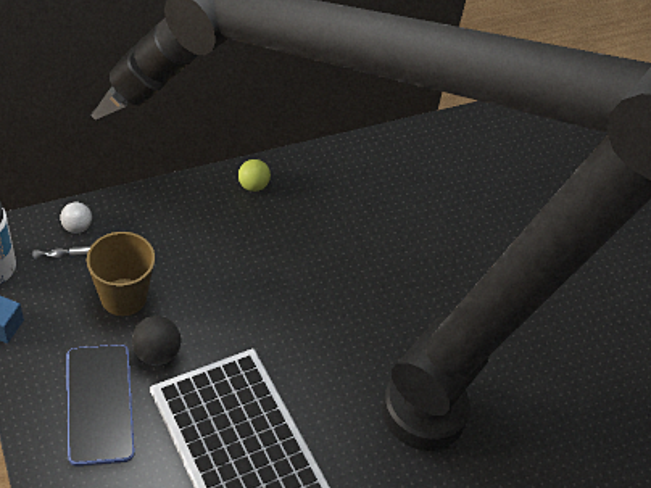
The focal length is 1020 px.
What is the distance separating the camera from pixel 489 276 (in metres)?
0.942

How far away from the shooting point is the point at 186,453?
3.614 feet

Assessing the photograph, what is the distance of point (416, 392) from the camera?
108.6 cm

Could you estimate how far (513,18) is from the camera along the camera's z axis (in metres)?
2.687

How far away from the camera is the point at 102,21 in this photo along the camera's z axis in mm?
1568

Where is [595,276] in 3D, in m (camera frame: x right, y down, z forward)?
(0.338, 0.040, 1.334)

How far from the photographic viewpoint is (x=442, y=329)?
1034 millimetres

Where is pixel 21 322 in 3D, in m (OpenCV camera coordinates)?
(-0.362, 0.095, 1.193)

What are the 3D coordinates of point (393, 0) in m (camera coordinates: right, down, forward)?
(0.120, -0.427, 1.795)

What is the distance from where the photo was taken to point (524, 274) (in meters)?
0.891

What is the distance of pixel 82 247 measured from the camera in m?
1.263

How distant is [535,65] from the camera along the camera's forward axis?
0.776 m
